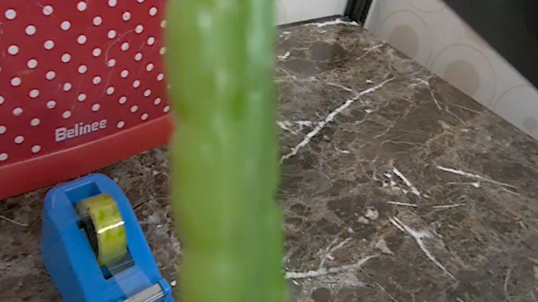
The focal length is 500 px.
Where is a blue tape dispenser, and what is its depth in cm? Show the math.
Pixel: (98, 258)
Opposite edges: (60, 292), (148, 248)
Size in the image = sqrt((148 - 60)^2 + (292 - 248)^2) = 98 px
Physical size: about 6.3 cm
Distance from the camera = focal length * physical size / size in the image = 500 * 6.3 / 98 = 32.1 cm
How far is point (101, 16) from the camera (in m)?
0.36
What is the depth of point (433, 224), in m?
0.47
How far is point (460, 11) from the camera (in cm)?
8.3
